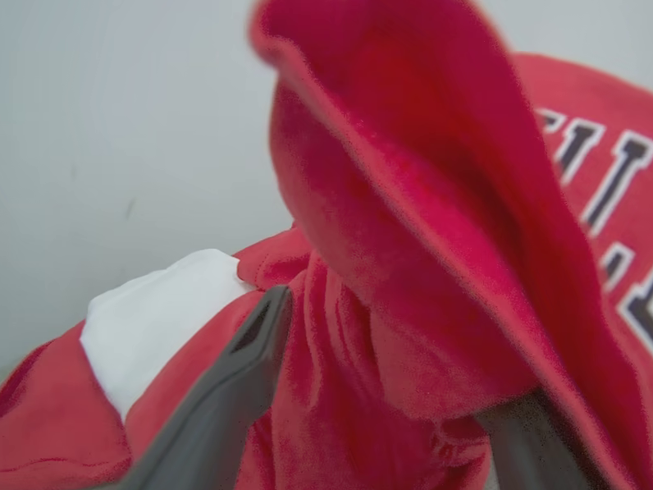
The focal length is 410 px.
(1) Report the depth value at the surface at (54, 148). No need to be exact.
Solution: 12 inches
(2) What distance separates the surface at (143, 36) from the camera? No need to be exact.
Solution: 11 inches
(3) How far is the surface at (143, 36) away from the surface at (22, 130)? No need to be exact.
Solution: 4 inches
